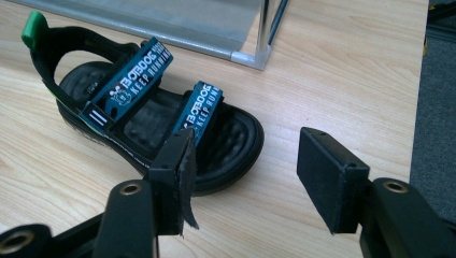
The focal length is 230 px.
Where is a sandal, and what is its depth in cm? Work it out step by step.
Position in the image: (114, 104)
Endpoints: (27, 24), (245, 171)
Size in pixels = √((245 − 27)² + (171 − 24)²) = 263 px
True size ≈ 16.9 cm
Distance = focal length × true size ÷ size in pixels = 230 × 16.9 ÷ 263 = 14.8 cm
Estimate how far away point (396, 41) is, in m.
0.25
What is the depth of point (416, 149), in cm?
88.0
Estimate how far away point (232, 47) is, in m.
0.25
